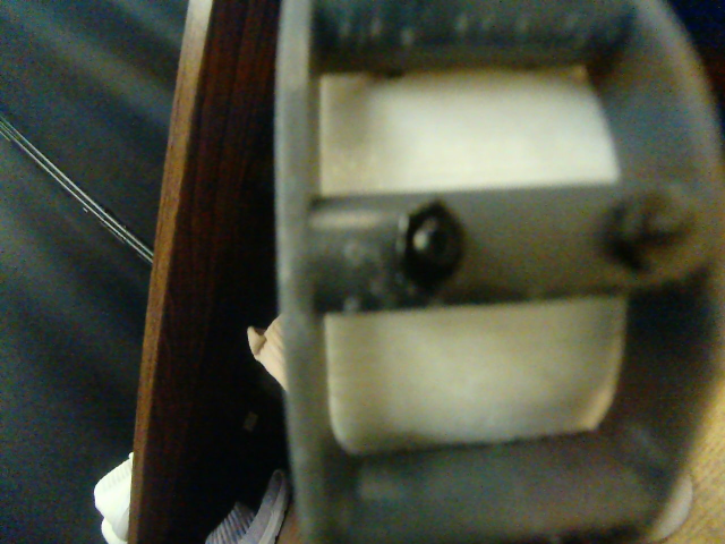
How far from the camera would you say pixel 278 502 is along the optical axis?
0.861 ft
